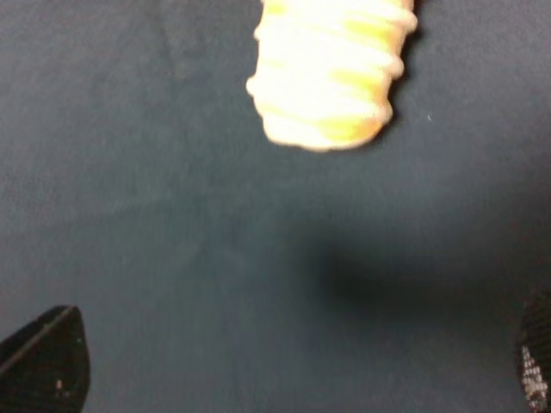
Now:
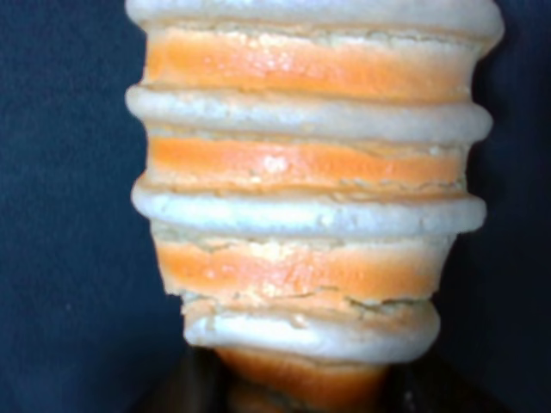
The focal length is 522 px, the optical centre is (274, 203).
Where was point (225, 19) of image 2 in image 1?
out of view
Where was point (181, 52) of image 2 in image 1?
out of view
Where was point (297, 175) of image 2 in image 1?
out of view
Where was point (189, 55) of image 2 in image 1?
out of view
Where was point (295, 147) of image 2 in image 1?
out of view
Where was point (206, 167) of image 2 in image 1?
out of view
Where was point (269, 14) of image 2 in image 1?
out of view
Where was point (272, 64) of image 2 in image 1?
out of view
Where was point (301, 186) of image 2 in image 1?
out of view
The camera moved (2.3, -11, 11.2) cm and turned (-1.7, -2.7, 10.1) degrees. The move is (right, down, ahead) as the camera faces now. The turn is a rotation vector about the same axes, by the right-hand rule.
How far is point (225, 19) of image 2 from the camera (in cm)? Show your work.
Match in image 1: out of view, so can't triangulate
Estimated depth ≈ 8.1 cm
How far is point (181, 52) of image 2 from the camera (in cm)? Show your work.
Match in image 1: out of view, so can't triangulate
Estimated depth ≈ 8.5 cm
